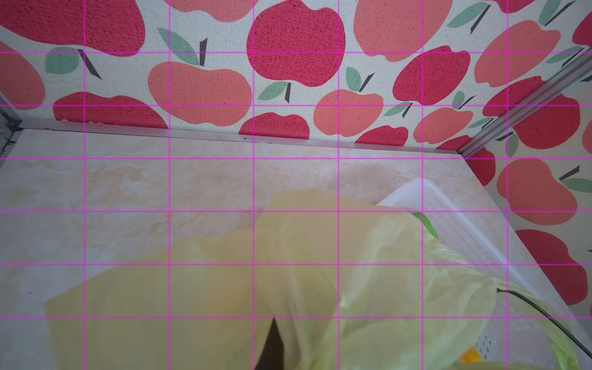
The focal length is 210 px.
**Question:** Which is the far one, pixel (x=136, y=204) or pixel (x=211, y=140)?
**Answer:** pixel (x=211, y=140)

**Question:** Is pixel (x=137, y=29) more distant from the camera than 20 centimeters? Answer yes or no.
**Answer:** Yes

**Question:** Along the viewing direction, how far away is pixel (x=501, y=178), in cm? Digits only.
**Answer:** 66.6

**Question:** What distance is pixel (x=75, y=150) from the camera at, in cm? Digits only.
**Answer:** 35.8

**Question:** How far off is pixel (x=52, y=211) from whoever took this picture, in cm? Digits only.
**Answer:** 30.5

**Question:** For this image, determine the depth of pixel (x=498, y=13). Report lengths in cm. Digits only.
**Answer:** 40.0

